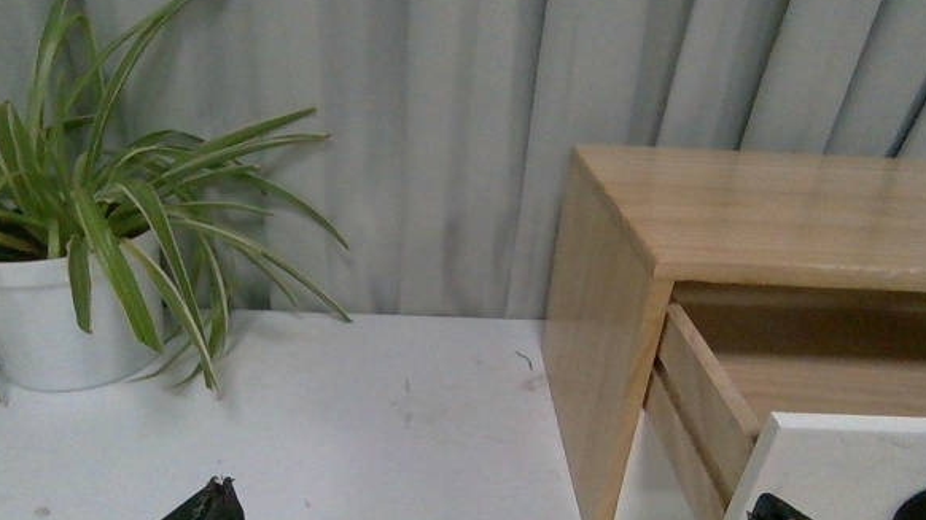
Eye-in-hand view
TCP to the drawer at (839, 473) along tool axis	10.1 cm.
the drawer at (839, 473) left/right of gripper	Right.
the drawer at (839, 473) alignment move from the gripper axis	Right 14.3 cm; down 8.5 cm.
